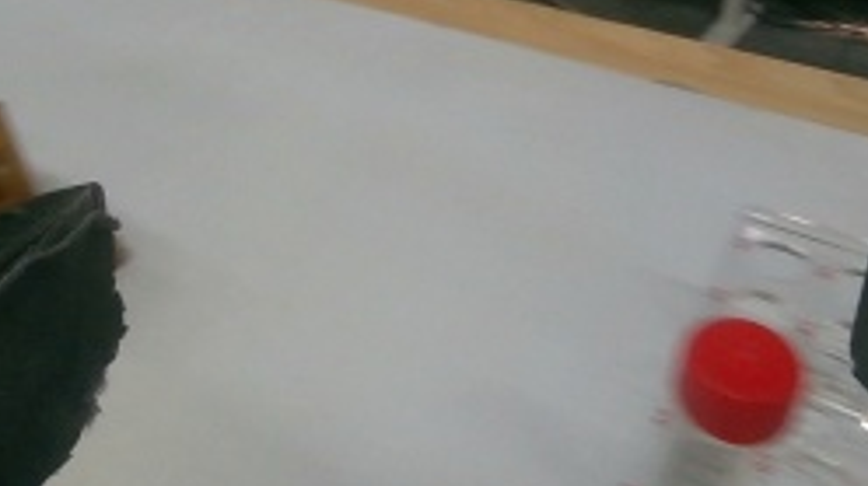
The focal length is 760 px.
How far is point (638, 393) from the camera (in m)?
0.274
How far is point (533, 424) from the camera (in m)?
0.267
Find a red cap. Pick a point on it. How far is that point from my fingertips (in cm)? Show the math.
Where the fingertips would meet: pixel (464, 215), depth ≈ 11.2 cm
Red cap: pixel (743, 368), depth ≈ 13.0 cm
Forward = object depth - fingertip depth = 13.0 - 11.2 = 1.8 cm
Right of the fingertips ≈ 4.9 cm
Down from the fingertips ≈ 2.8 cm
Straight-line distance = √(forward² + right² + down²) = √(1.8² + 4.9² + 2.8²) = 5.9 cm
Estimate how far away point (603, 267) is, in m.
0.326
